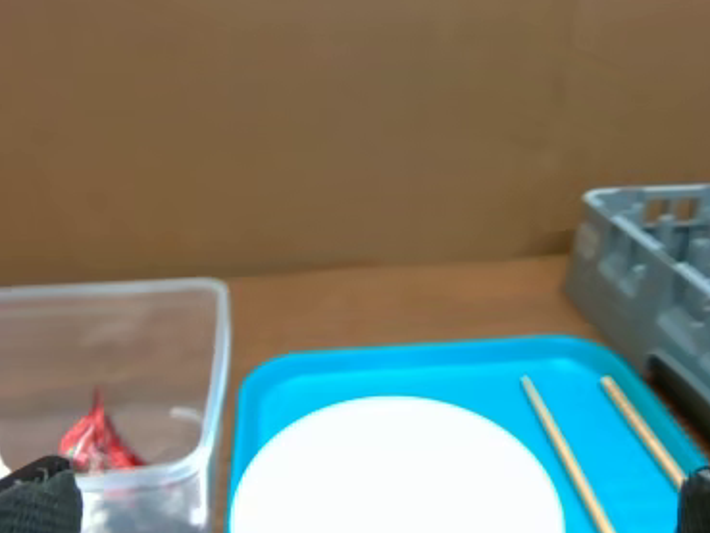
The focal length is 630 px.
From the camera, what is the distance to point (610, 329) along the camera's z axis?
54.2cm

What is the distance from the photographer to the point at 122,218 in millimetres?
613

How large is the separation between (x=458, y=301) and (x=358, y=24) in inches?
10.73

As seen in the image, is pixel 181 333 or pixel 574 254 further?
pixel 574 254

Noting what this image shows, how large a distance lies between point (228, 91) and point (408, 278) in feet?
0.834

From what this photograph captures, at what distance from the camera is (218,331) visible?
373 millimetres

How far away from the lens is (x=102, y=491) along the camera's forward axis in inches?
10.87

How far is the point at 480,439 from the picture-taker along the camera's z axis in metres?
0.407

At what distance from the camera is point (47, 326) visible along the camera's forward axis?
1.399 ft

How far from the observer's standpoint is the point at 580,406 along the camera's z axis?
461 millimetres

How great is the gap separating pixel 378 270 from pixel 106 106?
0.302 metres

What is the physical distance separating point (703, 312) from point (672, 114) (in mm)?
299

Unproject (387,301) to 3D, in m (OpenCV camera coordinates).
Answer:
(0.032, 0.034, 0.606)

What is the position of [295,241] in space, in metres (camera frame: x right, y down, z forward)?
(-0.060, -0.026, 0.647)

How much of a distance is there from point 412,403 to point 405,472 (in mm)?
50

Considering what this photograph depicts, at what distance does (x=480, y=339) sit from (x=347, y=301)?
135mm

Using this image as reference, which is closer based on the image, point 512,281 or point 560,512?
point 560,512

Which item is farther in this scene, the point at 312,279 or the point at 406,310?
the point at 312,279

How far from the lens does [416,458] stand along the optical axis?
1.336ft

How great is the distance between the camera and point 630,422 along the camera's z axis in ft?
1.450

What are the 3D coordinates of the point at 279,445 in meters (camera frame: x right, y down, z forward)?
(-0.047, 0.112, 0.393)

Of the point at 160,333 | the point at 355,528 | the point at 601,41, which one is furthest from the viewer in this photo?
the point at 601,41

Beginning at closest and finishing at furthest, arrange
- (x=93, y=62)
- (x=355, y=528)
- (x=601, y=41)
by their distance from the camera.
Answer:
(x=355, y=528) → (x=93, y=62) → (x=601, y=41)
